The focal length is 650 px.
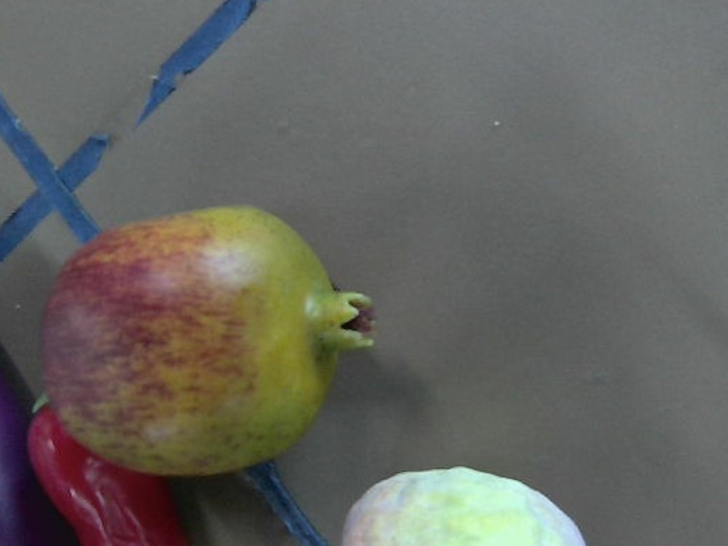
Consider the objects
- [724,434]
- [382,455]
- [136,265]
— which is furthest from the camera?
[382,455]

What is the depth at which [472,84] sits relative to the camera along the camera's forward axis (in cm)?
19.8

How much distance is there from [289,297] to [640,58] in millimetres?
123

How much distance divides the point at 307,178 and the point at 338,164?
0.012 m

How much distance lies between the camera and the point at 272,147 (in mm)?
217

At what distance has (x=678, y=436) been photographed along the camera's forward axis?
18.9cm

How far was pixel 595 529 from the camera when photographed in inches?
7.76

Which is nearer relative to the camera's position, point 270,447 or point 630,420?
point 270,447

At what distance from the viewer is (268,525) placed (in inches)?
8.88

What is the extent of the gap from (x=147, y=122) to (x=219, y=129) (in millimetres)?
28

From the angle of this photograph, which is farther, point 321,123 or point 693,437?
point 321,123

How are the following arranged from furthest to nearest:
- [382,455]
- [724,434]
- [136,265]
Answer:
[382,455], [724,434], [136,265]

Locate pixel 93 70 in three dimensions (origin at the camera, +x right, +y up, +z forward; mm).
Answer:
(-97, 73, 233)

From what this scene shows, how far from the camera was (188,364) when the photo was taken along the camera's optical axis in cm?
15.1

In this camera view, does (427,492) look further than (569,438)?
No

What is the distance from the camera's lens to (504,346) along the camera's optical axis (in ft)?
0.659

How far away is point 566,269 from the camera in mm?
195

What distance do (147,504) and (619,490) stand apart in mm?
149

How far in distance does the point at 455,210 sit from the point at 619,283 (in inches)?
2.12

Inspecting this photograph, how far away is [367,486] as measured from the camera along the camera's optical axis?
21.6 cm

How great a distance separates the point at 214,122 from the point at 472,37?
91 millimetres

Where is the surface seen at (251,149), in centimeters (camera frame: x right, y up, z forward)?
(-3.8, 4.2, 21.9)

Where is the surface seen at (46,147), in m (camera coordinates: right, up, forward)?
(-0.116, 0.046, 0.240)
